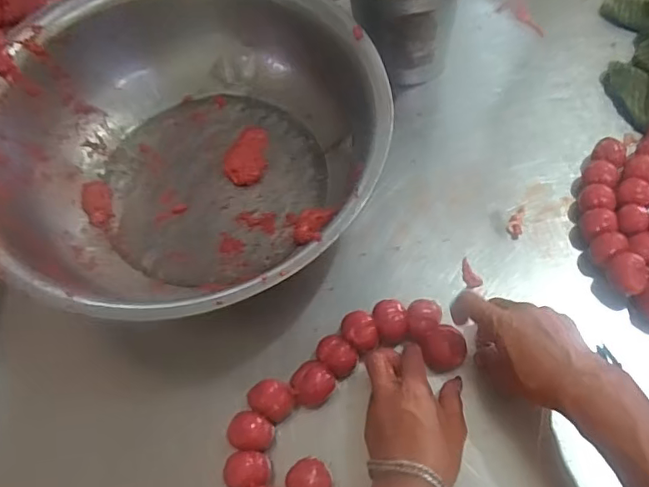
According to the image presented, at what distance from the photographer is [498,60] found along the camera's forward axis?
2.117 ft

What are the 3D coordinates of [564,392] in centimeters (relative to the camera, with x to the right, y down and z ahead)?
(17.6, 10.9, 35.9)

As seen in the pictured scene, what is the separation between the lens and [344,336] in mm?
484

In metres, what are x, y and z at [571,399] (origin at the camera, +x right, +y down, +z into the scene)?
(0.180, 0.113, 0.353)

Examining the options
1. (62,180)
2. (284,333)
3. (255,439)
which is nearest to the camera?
(255,439)

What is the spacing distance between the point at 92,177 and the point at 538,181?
48.0 cm

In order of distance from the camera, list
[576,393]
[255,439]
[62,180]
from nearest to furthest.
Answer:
[576,393], [255,439], [62,180]

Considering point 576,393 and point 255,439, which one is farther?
point 255,439

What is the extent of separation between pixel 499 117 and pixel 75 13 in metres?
0.444

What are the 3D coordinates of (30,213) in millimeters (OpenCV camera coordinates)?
(-274, -23, 568)

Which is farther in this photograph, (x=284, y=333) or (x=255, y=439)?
(x=284, y=333)

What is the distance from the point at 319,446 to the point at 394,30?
441mm

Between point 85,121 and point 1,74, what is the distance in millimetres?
90

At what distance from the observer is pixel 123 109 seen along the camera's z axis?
2.145ft

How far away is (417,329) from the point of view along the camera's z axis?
0.480 m

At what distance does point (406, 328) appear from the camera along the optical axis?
48.5cm

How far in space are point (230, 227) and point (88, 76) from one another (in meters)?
0.213

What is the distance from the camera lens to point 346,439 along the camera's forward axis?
1.544 feet

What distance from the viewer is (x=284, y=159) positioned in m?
0.621

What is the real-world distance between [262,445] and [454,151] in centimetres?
37.1

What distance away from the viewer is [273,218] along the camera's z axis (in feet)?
1.937

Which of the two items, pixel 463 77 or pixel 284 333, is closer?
pixel 284 333

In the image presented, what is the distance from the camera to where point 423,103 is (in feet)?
2.100
